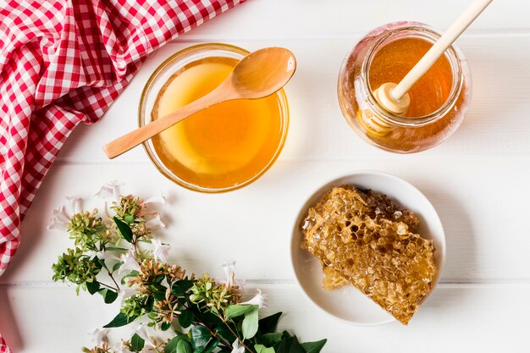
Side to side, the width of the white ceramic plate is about 11 cm.
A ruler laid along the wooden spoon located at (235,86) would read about 14 cm.
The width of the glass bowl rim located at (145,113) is 10 cm.
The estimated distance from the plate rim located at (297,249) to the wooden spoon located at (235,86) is 12 cm.
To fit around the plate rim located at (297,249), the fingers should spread 11 cm.
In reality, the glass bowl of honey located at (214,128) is 10 cm wide.
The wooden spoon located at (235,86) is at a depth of 59 cm.
